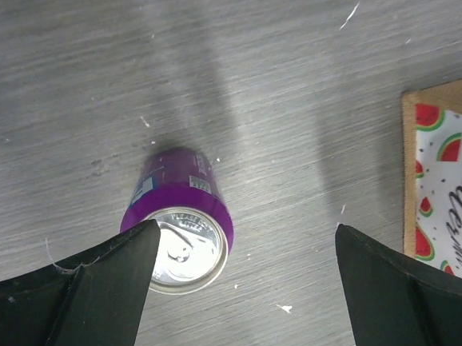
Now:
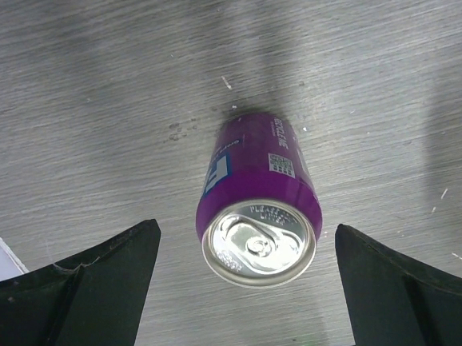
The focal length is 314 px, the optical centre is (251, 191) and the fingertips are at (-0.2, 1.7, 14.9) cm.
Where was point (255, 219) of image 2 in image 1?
[175, 226]
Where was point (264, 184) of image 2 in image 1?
[185, 195]
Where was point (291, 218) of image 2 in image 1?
[207, 226]
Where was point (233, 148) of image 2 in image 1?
[158, 171]
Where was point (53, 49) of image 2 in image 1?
out of view
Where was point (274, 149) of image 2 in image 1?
[194, 173]
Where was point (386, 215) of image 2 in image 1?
[299, 233]
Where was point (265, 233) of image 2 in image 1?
[184, 239]
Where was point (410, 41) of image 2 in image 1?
[293, 86]
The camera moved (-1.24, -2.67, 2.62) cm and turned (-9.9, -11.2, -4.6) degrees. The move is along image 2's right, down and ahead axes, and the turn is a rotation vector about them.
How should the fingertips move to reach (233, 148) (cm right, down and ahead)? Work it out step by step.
Same point in image 1: (158, 171)
Lens distortion: small
Without the rotation = (158, 171) rotated by (9.9, 11.2, 4.6) degrees = (224, 112)
Disparity in y = 112 - 148 = -36 px
Pixels from centre = 112 - 191 = -79 px
Depth = (focal length × move down - pixels from centre × move ahead) / disparity = (314 × (-2.67) - (-79) × 2.62) / (-36) = (-838.38 - (-206.98)) / (-36) = -631.4 / (-36) = 17.5 cm
Right of the camera = (x - centre x) × depth / focal length = (233 - 251) × 17.5 / 314 = -1.0 cm
Down from the camera = (y - centre y) × depth / focal length = (148 - 191) × 17.5 / 314 = -2.4 cm
Offset = (right, down, depth) - fingertips = (-1.0, -2.4, 17.5) - (-0.2, 1.7, 14.9) = (-0.8, -4.1, 2.6) cm
If I closed now, would that point be between the fingertips? no
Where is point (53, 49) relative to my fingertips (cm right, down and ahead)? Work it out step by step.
Same point in image 1: out of view, so can't triangulate
Estimated depth ≈ 20.7 cm
Right of the camera ≈ -13.2 cm
Down from the camera ≈ -9.5 cm
Offset = (right, down, depth) - fingertips = (-13.2, -9.5, 20.7) - (-0.2, 1.7, 14.9) = (-13.0, -11.2, 5.8) cm
If I closed now, would that point be between the fingertips? no
